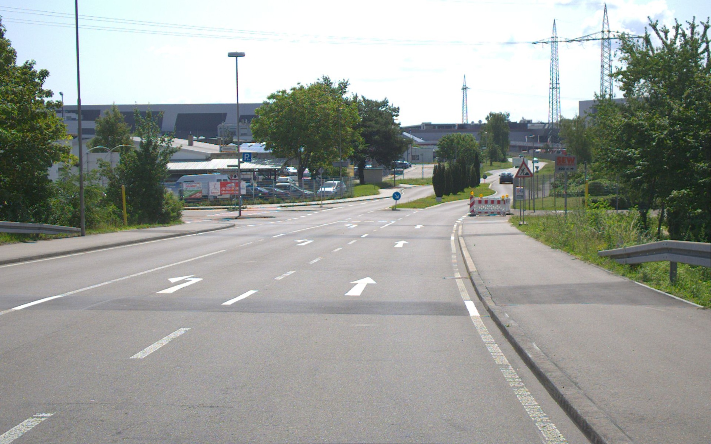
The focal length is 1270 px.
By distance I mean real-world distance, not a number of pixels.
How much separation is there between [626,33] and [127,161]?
35017mm

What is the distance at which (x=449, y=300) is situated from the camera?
1875cm

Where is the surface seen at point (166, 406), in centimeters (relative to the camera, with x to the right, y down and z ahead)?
(-136, 137, 926)

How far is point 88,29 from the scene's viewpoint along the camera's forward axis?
42.8m

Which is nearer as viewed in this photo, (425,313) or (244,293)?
(425,313)

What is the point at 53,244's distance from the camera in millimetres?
34784

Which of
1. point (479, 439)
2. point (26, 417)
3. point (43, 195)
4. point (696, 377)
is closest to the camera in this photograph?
point (479, 439)

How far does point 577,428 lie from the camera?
27.6 feet

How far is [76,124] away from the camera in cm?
4146

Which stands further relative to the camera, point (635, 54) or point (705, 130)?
point (635, 54)

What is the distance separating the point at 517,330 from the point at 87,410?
19.8 ft

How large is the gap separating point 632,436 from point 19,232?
106 feet

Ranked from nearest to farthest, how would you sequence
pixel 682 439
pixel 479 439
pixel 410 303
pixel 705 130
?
1. pixel 682 439
2. pixel 479 439
3. pixel 410 303
4. pixel 705 130

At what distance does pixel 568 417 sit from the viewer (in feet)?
28.9

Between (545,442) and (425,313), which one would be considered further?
(425,313)

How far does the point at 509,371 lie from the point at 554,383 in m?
0.97

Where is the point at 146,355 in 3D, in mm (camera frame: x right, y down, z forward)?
(-1955, 1301, 12031)

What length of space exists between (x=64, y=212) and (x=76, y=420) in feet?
118

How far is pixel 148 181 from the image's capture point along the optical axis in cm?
5661

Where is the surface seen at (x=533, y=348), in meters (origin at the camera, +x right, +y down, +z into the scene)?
(1.73, 1.25, 12.17)

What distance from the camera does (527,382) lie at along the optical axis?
34.3 feet

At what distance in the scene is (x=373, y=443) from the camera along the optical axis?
794 centimetres

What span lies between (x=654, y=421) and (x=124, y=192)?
162 feet
